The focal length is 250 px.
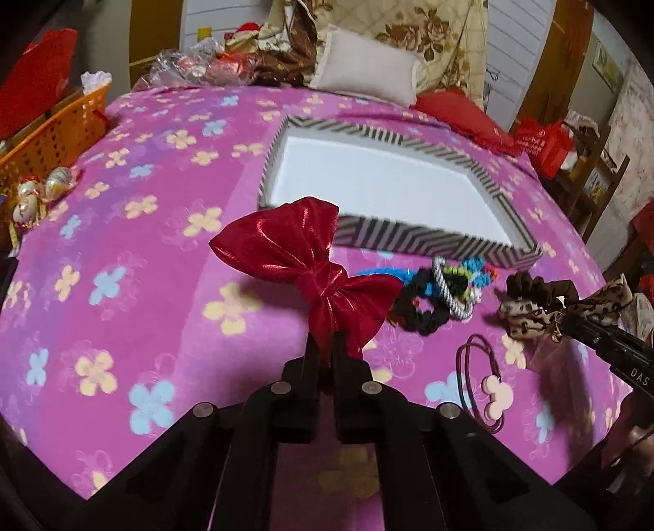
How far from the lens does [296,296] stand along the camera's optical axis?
0.179 m

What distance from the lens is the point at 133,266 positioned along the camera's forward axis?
166 mm

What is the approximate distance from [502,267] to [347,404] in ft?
0.888

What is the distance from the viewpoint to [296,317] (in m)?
0.169

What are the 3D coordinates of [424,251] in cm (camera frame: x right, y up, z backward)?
(9.0, 2.1, -22.0)

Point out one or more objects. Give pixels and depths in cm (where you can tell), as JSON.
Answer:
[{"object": "orange basket", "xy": [53, 131]}, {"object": "striped box", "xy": [409, 239], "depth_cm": 20.6}, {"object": "red cushion", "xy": [462, 117], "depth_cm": 62.0}, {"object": "red satin bow", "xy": [307, 262], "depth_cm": 12.8}, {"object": "grey pillow", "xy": [368, 70], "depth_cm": 69.6}, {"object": "pink charm", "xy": [491, 388], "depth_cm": 15.0}]

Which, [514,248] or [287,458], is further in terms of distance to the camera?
[514,248]

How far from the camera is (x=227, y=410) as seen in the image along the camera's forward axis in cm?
7.1

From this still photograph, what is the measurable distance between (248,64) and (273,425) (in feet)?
3.360

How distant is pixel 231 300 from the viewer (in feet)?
0.551

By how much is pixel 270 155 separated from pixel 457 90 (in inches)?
41.37

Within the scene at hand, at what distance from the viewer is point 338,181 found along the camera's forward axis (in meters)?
0.277

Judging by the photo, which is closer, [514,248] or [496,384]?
[496,384]

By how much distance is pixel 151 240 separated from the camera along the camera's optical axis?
185mm

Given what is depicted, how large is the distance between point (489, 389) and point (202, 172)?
36.0 cm

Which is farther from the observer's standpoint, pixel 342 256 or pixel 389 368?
pixel 342 256

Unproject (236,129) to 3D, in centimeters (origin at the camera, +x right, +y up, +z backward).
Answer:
(-14.5, 23.2, -33.5)

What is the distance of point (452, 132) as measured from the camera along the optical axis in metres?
0.594
